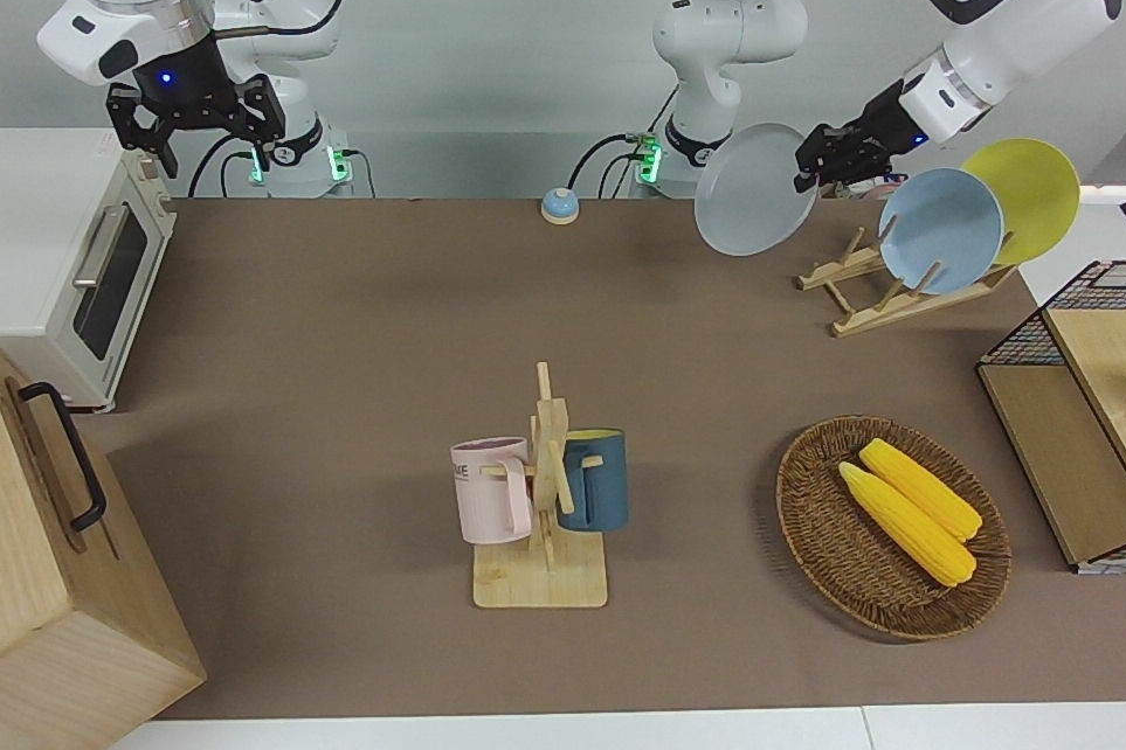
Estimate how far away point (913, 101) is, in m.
0.73
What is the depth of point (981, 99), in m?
0.74
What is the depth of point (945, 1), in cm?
73.7
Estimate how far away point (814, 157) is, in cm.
86.0
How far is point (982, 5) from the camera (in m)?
0.71
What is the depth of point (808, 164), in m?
0.88
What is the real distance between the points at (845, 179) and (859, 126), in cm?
9.6
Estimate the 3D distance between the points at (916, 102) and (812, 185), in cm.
20.1
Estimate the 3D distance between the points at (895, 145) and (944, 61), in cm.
10.0
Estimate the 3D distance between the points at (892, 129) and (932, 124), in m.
0.07
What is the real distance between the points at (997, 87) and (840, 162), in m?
0.17
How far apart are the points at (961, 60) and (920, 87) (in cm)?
4.8
